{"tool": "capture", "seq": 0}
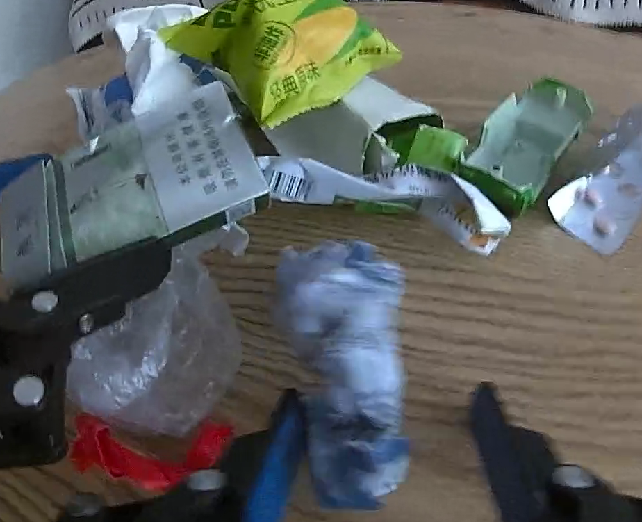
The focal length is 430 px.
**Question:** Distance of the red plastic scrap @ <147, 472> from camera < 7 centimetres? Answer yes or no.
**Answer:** No.

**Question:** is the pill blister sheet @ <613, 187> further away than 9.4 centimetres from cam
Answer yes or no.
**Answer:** Yes.

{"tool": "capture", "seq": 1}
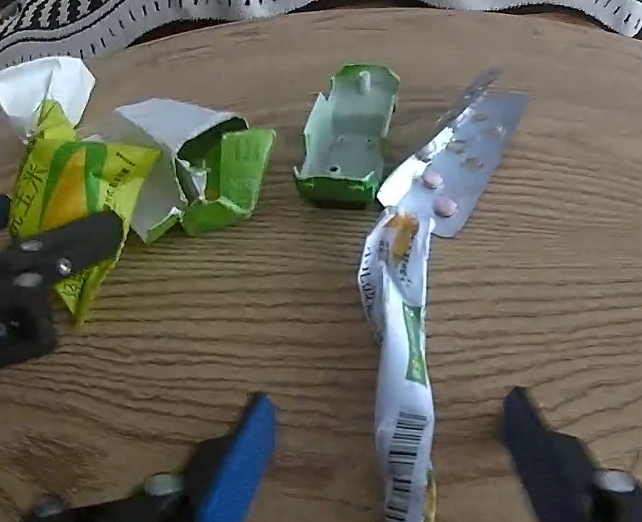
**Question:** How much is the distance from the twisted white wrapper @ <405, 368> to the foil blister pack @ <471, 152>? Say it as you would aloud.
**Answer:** Twelve centimetres.

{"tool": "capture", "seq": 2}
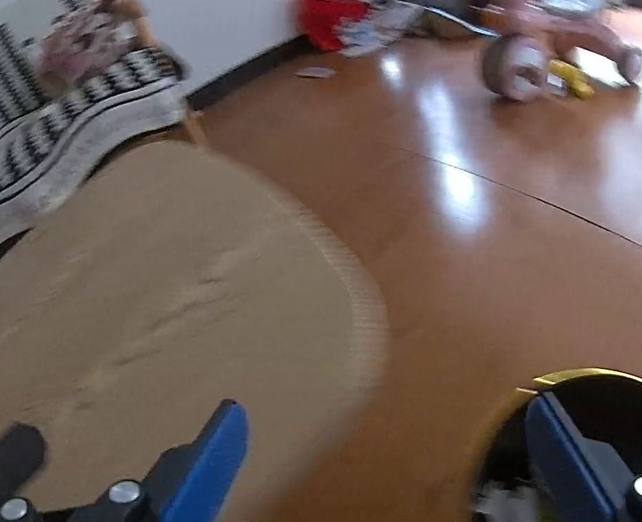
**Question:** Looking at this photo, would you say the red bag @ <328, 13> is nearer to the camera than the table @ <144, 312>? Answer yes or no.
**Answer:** No.

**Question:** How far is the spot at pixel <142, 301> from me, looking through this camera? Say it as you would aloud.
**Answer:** Thirty centimetres.

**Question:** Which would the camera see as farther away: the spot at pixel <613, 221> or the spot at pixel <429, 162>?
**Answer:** The spot at pixel <429, 162>.

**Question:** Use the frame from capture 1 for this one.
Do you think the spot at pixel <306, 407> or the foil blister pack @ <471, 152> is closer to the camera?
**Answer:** The spot at pixel <306, 407>.

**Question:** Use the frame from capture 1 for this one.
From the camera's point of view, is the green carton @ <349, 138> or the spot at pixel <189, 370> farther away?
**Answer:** The green carton @ <349, 138>.

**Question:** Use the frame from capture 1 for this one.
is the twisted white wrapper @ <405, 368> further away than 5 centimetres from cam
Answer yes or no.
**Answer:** Yes.

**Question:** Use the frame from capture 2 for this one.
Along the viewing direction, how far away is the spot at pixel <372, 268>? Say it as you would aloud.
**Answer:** Eighty-seven centimetres.

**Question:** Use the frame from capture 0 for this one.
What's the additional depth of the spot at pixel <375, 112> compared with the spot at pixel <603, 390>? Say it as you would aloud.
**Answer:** Five centimetres.

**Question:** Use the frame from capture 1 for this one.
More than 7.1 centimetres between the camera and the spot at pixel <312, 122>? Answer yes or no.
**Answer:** Yes.

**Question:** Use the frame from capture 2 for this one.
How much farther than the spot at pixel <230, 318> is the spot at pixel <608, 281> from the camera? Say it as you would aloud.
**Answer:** Forty centimetres.

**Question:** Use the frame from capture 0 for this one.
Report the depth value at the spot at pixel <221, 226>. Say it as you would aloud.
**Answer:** Fourteen centimetres.

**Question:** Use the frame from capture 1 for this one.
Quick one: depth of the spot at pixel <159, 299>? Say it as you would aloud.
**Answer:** Sixteen centimetres.

